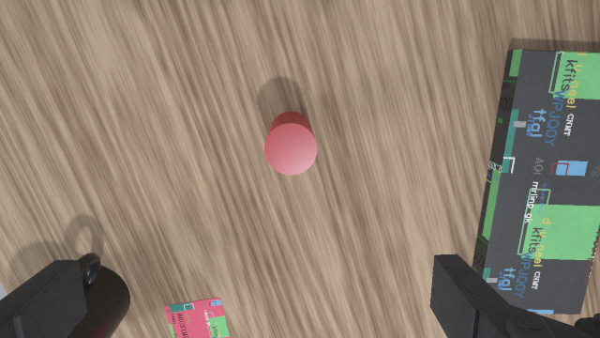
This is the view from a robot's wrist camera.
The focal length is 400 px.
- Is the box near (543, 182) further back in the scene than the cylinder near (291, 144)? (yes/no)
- Yes
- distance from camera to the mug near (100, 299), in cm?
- ~33.3 cm
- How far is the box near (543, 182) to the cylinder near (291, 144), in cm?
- ~21.7 cm
